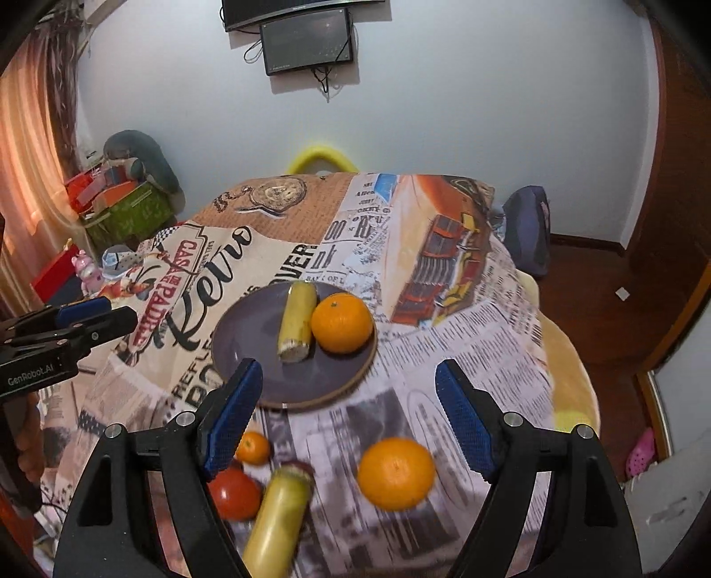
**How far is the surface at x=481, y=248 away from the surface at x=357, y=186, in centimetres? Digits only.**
30.5

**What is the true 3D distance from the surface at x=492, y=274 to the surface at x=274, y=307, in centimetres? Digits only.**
32.2

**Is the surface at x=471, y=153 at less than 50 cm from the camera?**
nope

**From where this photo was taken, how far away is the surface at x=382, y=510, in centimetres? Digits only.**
17.8

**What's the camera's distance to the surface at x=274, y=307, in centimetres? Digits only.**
35.7

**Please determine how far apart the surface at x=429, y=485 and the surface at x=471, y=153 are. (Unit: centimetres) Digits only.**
137.2

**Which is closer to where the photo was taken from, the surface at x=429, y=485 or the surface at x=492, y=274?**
surface at x=429, y=485

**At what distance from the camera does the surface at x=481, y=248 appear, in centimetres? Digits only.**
41.8

